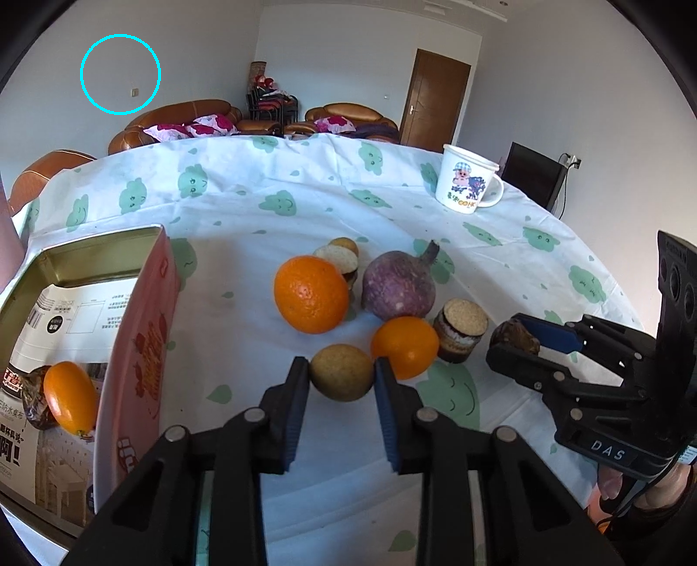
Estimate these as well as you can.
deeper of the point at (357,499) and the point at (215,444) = the point at (357,499)
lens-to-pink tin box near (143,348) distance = 10 centimetres
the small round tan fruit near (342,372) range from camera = 11 centimetres
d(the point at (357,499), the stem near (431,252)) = 15 centimetres
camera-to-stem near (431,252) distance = 16 centimetres
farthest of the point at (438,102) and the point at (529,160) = the point at (438,102)
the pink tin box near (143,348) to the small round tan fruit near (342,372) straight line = 10 centimetres
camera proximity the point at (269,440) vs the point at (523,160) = the point at (269,440)
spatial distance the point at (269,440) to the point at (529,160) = 206 centimetres
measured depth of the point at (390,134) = 305 centimetres
